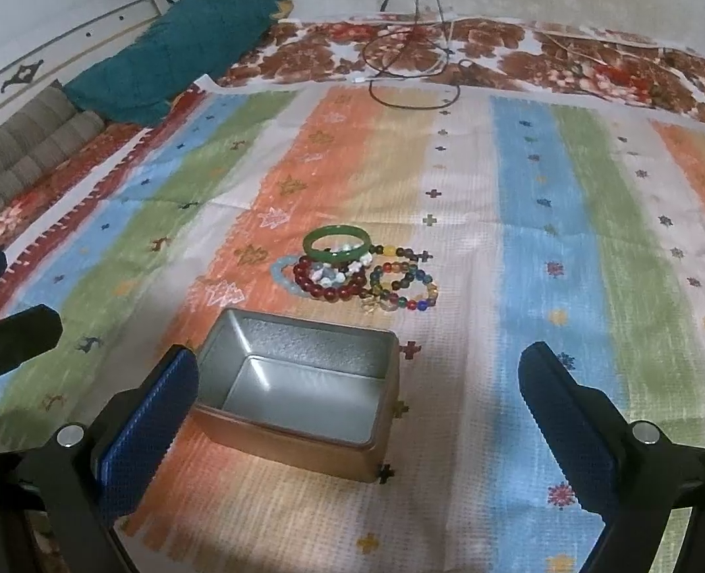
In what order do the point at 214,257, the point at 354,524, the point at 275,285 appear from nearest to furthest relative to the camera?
the point at 354,524, the point at 275,285, the point at 214,257

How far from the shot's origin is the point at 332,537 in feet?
0.781

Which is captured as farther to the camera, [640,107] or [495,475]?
[640,107]

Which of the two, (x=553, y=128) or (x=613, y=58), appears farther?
(x=613, y=58)

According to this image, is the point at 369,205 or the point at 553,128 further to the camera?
the point at 553,128

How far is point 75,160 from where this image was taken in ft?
2.210

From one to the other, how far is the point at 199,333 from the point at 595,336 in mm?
370

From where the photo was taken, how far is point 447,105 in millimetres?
652

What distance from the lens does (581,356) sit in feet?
1.031

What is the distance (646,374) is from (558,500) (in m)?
0.146

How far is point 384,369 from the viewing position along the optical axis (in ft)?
1.015

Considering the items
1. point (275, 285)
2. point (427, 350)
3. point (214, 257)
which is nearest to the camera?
point (427, 350)

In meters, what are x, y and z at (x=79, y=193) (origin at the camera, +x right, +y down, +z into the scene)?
(-0.486, -0.148, 0.587)

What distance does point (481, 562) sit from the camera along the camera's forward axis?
8.37 inches

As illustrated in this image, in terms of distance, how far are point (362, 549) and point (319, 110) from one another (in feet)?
2.180

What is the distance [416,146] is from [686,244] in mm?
410

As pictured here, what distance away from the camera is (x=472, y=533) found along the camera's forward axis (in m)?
0.229

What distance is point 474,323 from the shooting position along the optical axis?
355 mm

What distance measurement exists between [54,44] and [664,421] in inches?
54.60

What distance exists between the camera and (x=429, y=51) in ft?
2.662

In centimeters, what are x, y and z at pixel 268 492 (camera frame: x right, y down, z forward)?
(-6.1, 15.2, 26.5)

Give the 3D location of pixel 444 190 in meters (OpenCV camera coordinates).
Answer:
(0.116, -0.121, 0.493)

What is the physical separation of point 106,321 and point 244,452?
22.6cm
